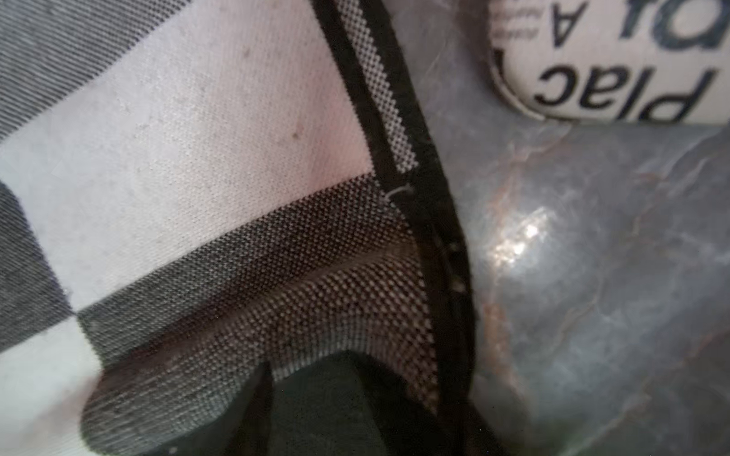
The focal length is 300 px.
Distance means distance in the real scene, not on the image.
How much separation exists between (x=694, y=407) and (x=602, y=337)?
0.114ft

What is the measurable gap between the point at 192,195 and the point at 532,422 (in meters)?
0.151

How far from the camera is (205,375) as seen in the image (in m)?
0.108

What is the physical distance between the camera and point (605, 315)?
4.30 inches

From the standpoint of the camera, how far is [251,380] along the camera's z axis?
83 mm

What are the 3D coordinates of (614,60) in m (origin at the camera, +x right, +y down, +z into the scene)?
(0.054, -0.034, 0.067)

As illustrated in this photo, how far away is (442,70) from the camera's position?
0.328 feet

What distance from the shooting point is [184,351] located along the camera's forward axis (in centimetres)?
11.3

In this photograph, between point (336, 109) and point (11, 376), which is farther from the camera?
point (11, 376)

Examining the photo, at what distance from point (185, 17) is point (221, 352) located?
11.1 cm

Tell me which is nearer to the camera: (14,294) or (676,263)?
(676,263)

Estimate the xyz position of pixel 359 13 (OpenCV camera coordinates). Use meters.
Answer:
(-0.002, -0.065, 0.095)

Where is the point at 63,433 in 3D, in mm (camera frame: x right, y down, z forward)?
(-138, 87, 135)

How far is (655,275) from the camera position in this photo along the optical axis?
10.4cm

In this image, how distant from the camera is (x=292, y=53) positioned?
0.329 ft

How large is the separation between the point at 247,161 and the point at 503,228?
0.094 metres

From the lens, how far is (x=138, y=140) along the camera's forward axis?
0.363ft

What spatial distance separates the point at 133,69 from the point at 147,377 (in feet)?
0.360

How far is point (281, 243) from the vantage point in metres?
0.112
